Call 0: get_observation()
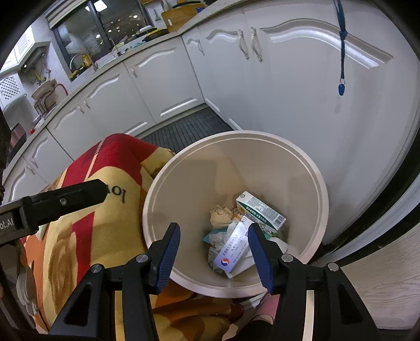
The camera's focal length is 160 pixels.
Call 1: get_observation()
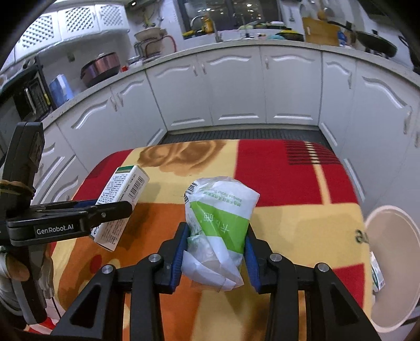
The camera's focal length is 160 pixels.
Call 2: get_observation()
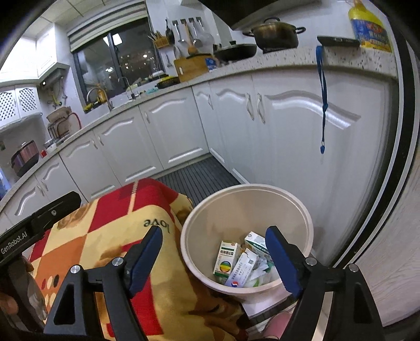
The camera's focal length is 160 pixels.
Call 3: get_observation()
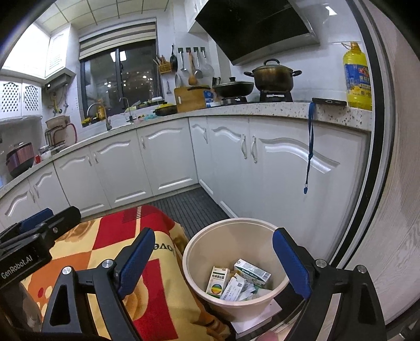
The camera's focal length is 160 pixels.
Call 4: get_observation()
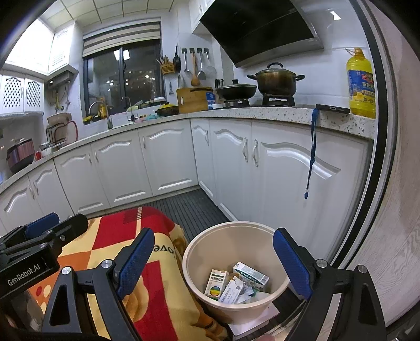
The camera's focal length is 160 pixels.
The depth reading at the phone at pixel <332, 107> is 223 mm.
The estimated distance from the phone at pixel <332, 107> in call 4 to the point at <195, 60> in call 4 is 1681 mm.
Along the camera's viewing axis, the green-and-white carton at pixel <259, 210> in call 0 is 340 mm out.
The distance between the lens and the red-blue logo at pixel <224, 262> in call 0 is 323 mm.
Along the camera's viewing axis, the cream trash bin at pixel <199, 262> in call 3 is 427 mm out.
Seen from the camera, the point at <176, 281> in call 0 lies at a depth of 158 mm.
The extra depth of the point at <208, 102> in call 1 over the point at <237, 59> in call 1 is 311 mm.
